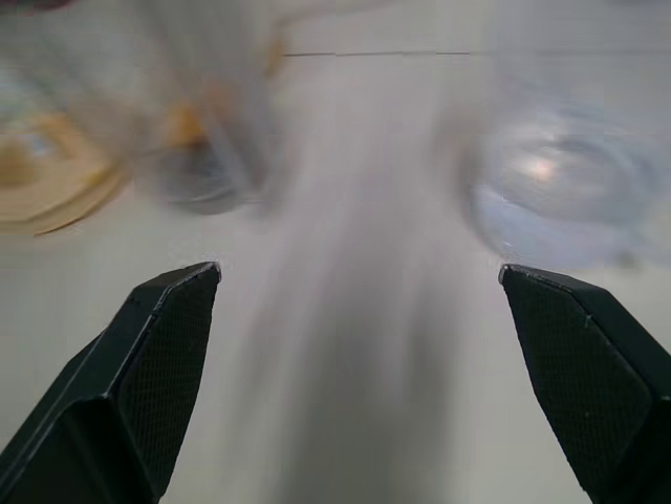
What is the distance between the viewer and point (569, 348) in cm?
7.5

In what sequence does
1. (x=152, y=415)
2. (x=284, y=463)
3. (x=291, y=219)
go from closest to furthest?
(x=152, y=415) < (x=284, y=463) < (x=291, y=219)

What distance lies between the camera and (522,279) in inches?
3.71

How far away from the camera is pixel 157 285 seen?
77 millimetres

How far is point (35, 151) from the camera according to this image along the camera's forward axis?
1.123 ft

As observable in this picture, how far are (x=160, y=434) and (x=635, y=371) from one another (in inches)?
2.91

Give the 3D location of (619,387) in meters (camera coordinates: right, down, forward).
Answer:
(0.043, 0.021, 0.062)

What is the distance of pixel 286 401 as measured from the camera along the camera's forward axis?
0.210m

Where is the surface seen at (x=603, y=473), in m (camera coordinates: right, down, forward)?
(0.043, 0.036, 0.066)

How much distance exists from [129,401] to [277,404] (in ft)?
0.523

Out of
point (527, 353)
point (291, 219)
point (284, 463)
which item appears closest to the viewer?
point (527, 353)

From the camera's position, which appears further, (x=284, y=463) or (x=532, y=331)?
(x=284, y=463)

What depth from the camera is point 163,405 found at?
0.069 m

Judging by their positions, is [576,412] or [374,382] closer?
[576,412]

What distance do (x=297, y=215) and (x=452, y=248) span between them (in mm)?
103

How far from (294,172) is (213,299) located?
0.217 m

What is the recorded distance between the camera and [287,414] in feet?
0.673

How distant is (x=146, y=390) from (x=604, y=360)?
0.072 m

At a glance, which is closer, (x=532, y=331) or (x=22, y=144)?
(x=532, y=331)

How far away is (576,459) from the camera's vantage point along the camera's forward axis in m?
0.073

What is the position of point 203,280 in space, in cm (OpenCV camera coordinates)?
(-2.8, 0.6, 9.1)

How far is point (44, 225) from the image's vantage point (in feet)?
1.007

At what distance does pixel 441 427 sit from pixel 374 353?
0.159ft
